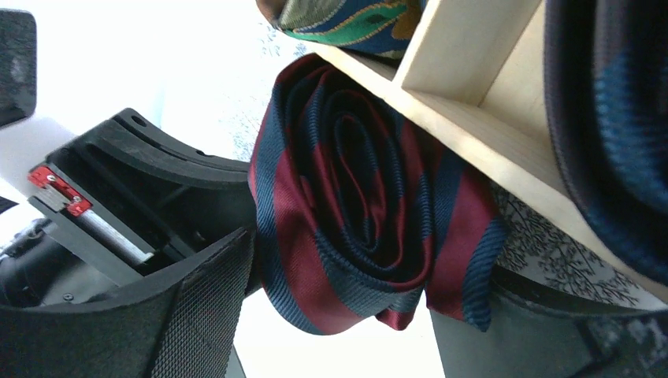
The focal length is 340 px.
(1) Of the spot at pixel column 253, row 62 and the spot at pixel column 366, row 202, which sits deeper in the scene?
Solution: the spot at pixel column 253, row 62
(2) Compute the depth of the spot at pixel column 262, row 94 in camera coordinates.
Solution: about 27.4 centimetres
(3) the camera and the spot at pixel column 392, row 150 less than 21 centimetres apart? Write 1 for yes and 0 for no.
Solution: 1
